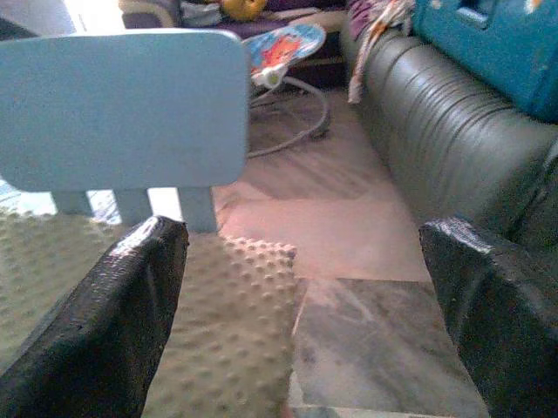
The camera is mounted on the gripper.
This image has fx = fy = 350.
Along the viewing direction, how far away is the spot at pixel (174, 293)? [millimetres]
About 93 mm
Along the viewing direction, how far away is the spot at pixel (523, 339)? [millimetres]
About 64 mm
Along the viewing direction, how far away is the spot at pixel (51, 239)? [millimetres]
About 454 mm
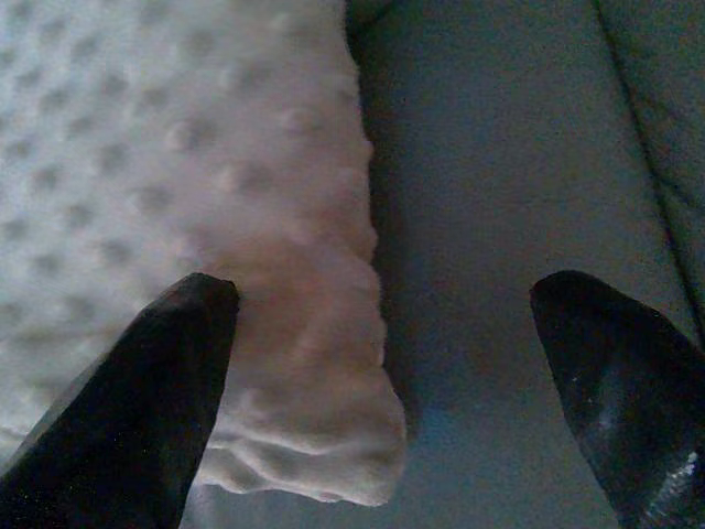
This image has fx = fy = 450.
Along the viewing direction, how far away is the spot at pixel (611, 395)? [millimetres]
About 72 mm
Along the viewing direction, how far away is the spot at pixel (214, 205)? [millimetres]
About 108 mm
Along the viewing direction, how far away is the spot at pixel (598, 309)? [millimetres]
About 78 mm
